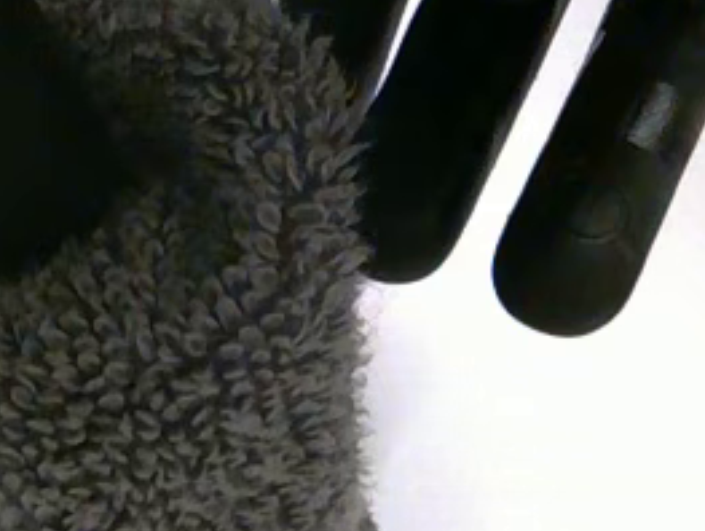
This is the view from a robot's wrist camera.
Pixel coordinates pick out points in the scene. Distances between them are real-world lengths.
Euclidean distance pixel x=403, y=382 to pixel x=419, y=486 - 33 mm
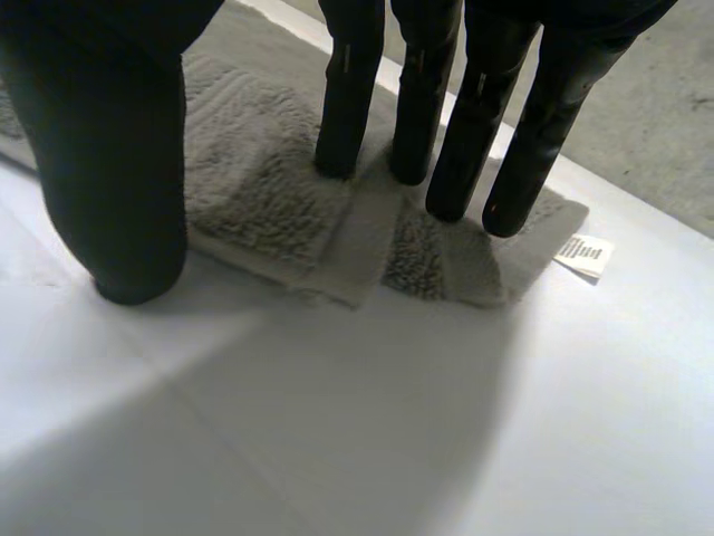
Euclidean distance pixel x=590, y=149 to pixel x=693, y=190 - 112 mm
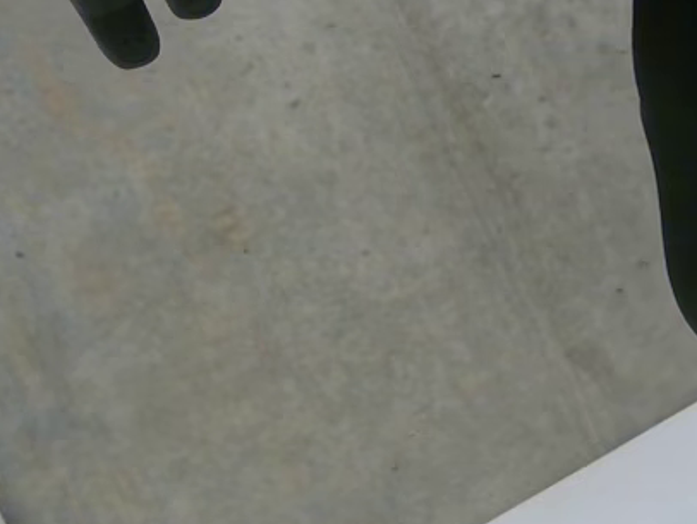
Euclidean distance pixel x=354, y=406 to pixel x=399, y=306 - 114 mm
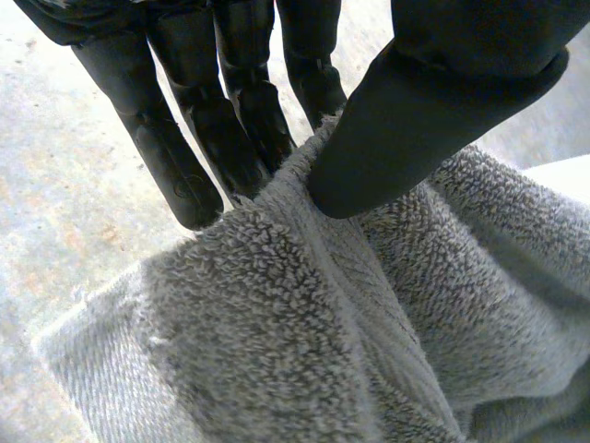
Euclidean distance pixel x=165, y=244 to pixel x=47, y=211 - 207 mm
